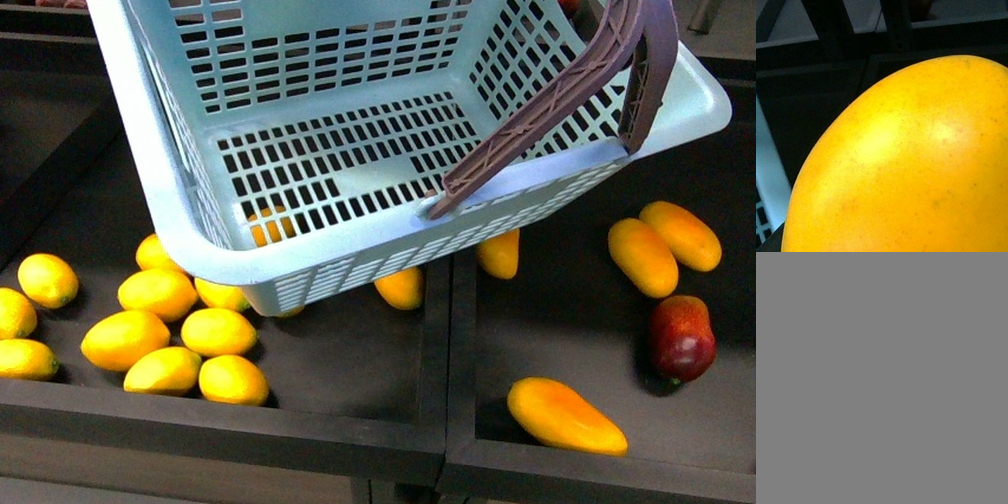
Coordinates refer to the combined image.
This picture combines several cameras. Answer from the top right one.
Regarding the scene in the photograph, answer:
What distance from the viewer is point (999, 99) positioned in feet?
0.225

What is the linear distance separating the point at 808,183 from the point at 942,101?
33 mm

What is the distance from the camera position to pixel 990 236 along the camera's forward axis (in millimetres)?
60

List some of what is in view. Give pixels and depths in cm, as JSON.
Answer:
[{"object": "mango", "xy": [925, 200], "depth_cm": 6.0}]

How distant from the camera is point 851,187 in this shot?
0.064m

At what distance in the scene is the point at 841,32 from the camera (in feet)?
2.364

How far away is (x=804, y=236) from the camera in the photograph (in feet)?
0.211

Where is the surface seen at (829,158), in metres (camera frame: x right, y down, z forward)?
(-0.011, 0.007, 0.069)

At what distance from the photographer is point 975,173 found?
62 mm

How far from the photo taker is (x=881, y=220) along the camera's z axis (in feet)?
0.197

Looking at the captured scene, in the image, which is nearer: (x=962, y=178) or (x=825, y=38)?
(x=962, y=178)

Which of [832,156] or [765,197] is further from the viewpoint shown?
[765,197]

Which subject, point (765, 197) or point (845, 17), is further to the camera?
point (845, 17)

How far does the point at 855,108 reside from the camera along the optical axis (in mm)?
74

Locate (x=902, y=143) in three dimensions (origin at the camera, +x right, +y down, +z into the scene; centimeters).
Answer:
(0.4, 0.3, 6.4)
